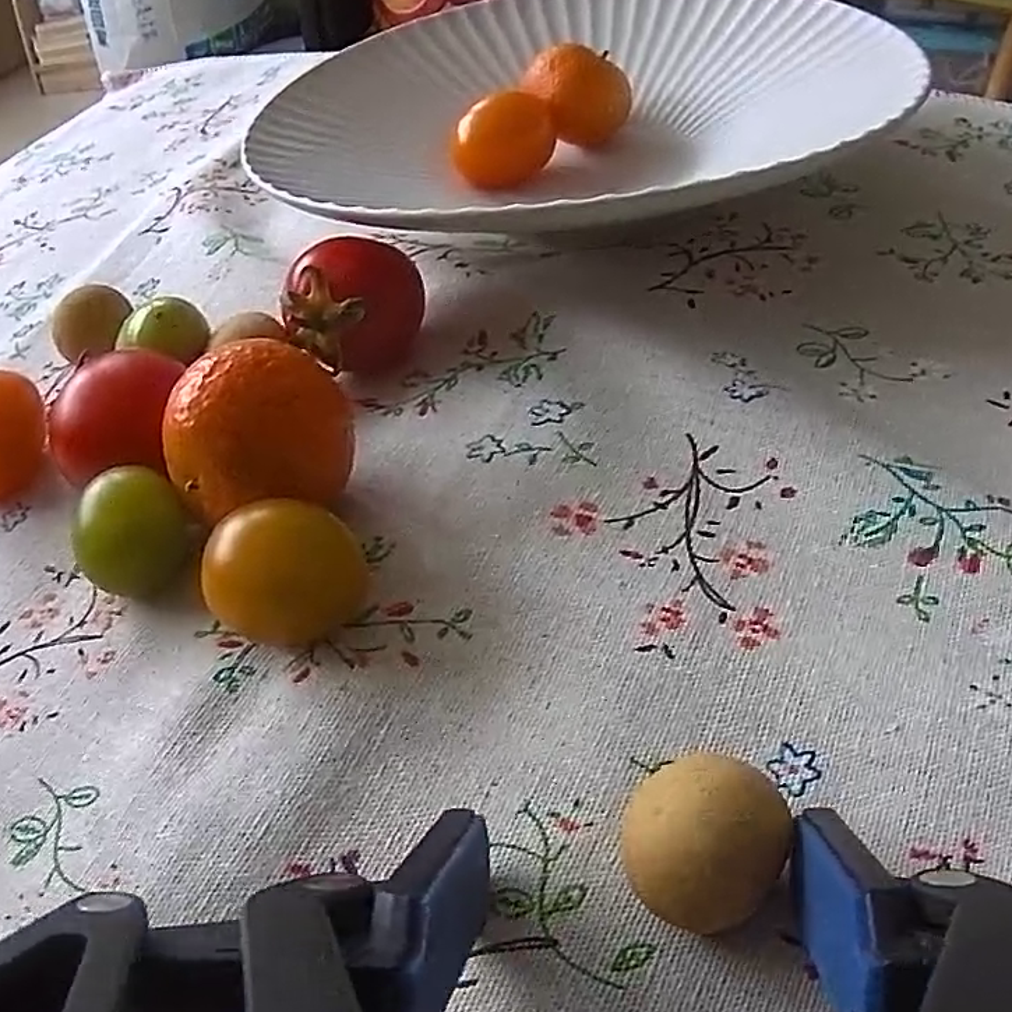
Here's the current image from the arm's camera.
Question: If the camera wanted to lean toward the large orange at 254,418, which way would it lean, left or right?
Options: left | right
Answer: left

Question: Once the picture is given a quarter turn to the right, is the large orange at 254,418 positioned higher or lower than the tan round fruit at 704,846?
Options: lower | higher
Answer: higher

